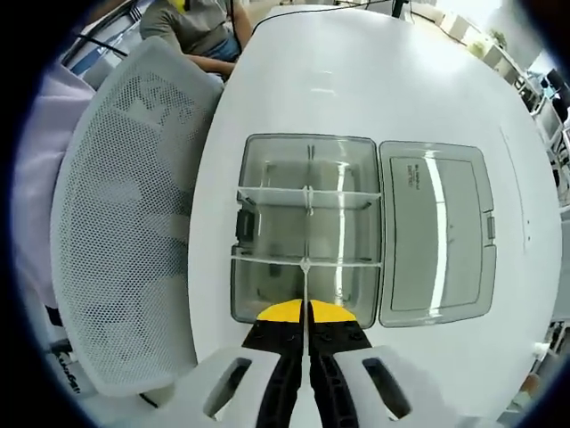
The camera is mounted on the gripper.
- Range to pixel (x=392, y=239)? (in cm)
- Maybe 13.5 centimeters.
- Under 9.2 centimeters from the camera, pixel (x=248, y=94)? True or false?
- false
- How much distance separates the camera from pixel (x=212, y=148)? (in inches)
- 8.2 inches from the camera.
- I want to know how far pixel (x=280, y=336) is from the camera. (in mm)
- Somewhere near 69 millimeters.
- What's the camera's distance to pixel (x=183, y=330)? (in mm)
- 177 millimeters from the camera.
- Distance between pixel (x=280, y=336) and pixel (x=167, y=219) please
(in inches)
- Somewhere around 8.1 inches.
